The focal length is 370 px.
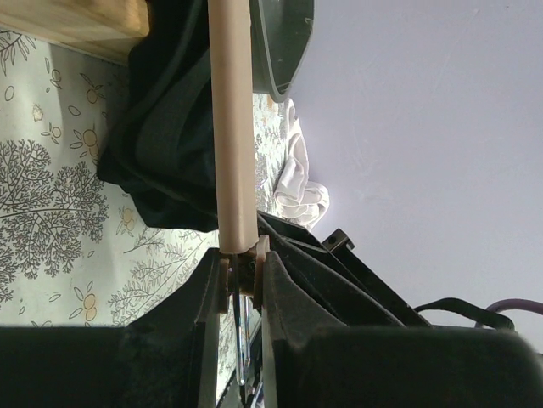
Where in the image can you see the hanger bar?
(231, 127)

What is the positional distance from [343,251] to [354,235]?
1.980ft

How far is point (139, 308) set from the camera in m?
0.26

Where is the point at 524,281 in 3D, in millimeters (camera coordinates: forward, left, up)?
(766, -512, -158)

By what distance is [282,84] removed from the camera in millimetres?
436

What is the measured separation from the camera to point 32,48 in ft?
0.54

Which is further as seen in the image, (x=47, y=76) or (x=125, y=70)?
(x=125, y=70)

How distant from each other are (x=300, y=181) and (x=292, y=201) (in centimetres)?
5.9

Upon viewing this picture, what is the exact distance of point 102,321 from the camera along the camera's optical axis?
8.69 inches

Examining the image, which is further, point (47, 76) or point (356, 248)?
point (356, 248)

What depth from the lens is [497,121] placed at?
70.5cm

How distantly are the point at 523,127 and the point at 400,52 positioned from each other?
0.867ft

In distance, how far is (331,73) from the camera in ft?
2.46

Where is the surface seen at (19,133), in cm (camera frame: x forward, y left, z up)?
(15.9, 11.6, 3.3)

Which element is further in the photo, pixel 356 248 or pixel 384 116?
pixel 356 248

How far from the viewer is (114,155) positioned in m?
0.20

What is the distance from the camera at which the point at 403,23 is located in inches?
27.42

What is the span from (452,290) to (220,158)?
32.37 inches
